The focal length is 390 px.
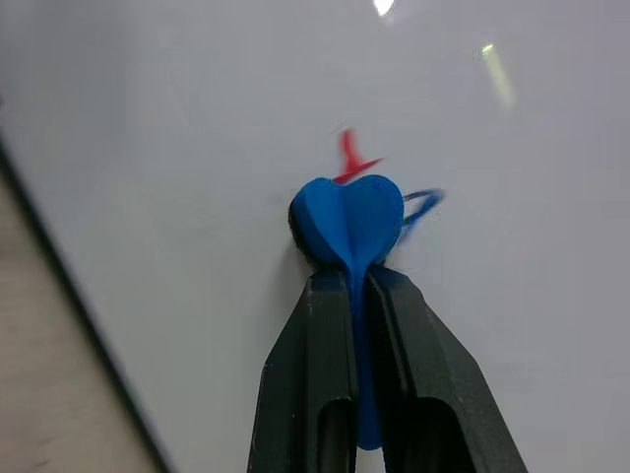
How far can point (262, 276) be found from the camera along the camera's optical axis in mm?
120

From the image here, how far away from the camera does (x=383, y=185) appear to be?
0.110 m

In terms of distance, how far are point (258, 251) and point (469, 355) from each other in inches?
2.82

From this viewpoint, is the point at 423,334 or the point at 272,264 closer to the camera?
the point at 423,334

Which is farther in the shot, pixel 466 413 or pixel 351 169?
pixel 351 169

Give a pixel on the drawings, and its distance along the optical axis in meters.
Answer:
[346,157], 0.123 meters

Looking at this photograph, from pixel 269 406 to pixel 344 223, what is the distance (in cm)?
5.6

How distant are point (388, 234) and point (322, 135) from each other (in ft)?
0.141

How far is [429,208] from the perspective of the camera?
0.382 feet

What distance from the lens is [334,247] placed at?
0.098m

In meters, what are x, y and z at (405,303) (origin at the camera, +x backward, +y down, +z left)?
(-0.075, 0.013, -0.018)

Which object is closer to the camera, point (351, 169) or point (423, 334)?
point (423, 334)

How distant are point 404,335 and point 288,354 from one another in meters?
0.021

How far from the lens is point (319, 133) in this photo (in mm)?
125

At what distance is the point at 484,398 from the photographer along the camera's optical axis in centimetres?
6.1

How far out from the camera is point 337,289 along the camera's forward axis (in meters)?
0.081

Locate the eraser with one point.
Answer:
(350,223)

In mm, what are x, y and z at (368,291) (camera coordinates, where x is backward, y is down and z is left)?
(-88, 12, -13)

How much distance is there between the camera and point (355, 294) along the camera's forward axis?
0.304 ft
